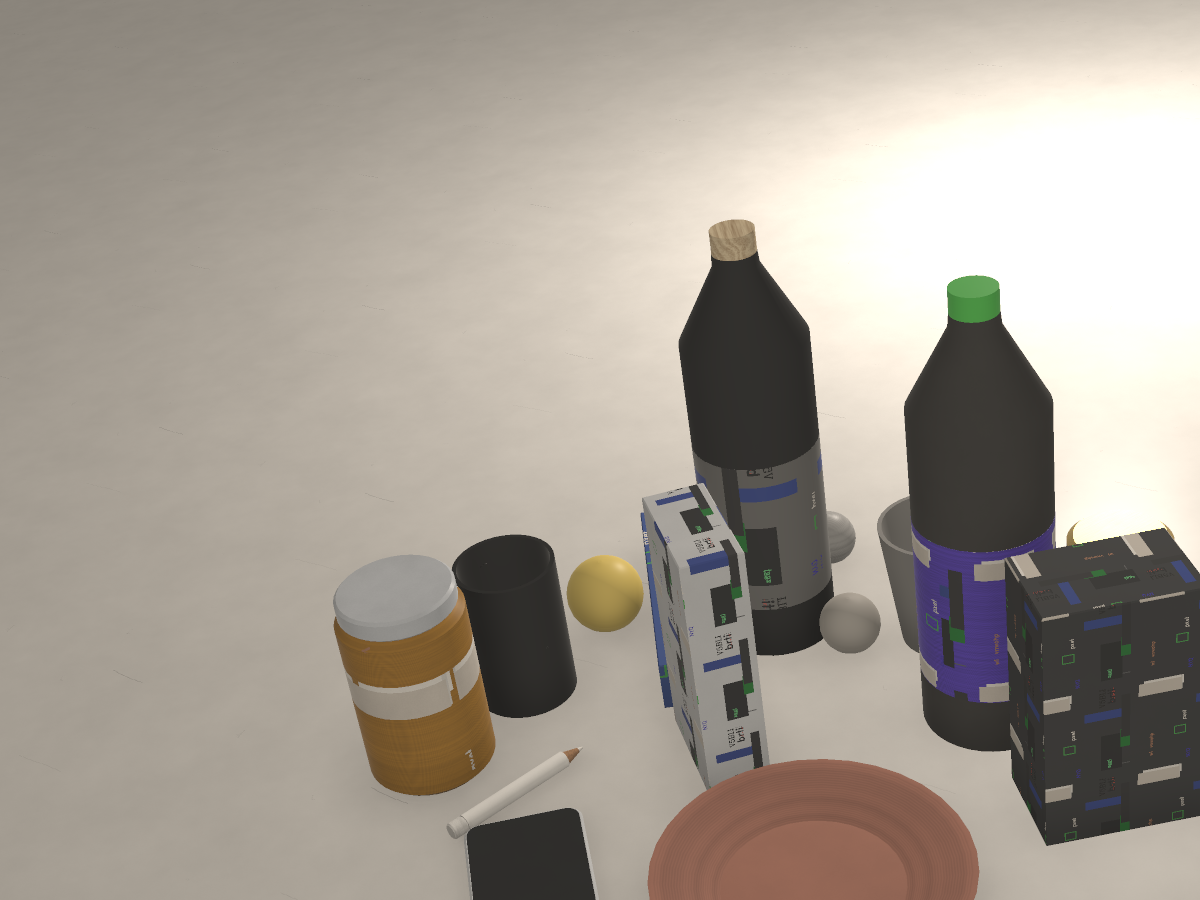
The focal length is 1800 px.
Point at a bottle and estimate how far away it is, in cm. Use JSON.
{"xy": [974, 509], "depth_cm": 107.0}
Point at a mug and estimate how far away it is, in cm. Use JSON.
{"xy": [517, 624], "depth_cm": 122.0}
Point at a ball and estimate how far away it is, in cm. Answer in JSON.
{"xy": [850, 623], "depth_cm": 124.4}
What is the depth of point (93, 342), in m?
1.916
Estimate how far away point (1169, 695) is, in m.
1.035
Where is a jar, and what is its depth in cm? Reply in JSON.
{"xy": [413, 674], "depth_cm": 114.5}
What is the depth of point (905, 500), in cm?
126.0
